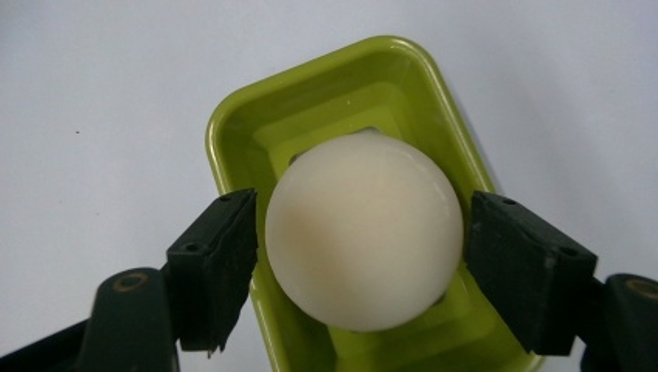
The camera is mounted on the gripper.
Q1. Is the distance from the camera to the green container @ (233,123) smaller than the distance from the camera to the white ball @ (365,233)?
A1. no

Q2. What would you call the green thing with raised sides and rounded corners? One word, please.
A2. Tray

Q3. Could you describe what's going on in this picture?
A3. A smooth, round, off-white object sits in a lime-green tray with rounded corners, on a plain pale surface. Two dark gripper fingers reach in from the lower left and lower right, one on each side of the round object.

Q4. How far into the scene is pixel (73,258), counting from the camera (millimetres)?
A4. 165 mm

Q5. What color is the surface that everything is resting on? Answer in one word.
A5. White

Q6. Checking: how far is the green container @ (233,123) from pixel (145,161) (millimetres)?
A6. 67 mm

